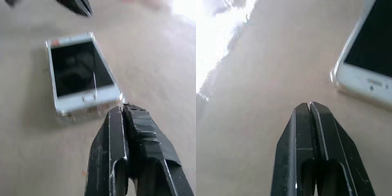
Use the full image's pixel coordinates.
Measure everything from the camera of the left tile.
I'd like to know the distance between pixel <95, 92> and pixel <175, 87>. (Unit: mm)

78 mm

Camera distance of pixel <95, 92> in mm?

142 mm

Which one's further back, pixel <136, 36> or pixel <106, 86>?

Pixel <136, 36>

